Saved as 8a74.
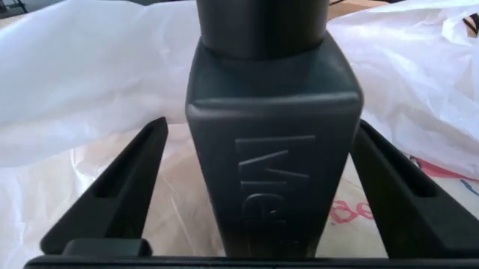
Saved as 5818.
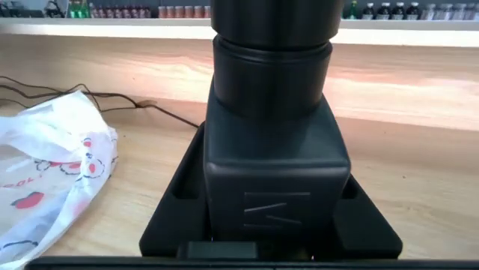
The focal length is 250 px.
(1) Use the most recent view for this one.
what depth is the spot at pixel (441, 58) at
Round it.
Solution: 40 cm
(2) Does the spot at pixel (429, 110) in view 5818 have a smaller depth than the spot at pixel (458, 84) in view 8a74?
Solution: no
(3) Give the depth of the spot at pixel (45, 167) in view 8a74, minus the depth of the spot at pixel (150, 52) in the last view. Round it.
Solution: -34 cm
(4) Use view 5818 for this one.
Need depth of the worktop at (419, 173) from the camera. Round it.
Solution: 35 cm
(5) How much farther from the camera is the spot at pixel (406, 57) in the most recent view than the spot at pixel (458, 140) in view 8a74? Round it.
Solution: 25 cm
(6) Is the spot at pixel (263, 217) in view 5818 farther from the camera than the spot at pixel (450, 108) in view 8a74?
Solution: no
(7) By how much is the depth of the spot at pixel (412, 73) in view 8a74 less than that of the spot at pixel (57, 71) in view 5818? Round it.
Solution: 49 cm
